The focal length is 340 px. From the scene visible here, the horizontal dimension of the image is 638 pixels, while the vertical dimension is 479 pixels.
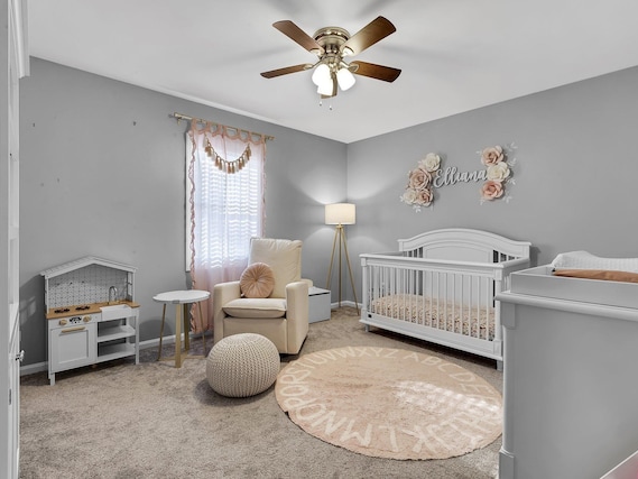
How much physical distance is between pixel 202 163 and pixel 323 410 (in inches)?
101

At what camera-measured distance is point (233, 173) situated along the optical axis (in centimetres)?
367

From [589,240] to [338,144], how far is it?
10.2 ft

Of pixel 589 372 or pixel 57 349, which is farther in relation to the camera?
pixel 57 349

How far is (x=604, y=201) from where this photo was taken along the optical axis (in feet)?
9.42

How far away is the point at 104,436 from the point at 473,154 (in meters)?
3.87

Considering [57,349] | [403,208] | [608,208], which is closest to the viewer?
[57,349]

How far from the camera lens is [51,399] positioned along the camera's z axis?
217 cm

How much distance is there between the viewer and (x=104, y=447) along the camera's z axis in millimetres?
1714

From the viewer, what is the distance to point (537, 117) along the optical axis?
3221mm

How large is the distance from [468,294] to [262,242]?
2075 millimetres

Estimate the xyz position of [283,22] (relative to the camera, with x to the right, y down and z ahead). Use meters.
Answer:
(-0.19, -1.12, 1.77)

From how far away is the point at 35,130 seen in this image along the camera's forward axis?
101 inches

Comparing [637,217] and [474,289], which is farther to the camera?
[474,289]

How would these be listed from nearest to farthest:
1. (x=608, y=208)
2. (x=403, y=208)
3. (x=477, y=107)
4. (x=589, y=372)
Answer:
(x=589, y=372), (x=608, y=208), (x=477, y=107), (x=403, y=208)

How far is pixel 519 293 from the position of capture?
1.35 m

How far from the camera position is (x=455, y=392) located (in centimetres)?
234

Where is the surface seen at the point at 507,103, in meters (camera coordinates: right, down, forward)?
(1.85, -1.34, 3.41)

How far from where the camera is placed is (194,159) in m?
3.39

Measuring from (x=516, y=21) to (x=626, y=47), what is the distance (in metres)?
0.99

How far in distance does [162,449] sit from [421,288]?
9.99ft

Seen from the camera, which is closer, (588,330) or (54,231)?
(588,330)

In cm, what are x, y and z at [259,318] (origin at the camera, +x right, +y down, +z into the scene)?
(-51, 66, 289)
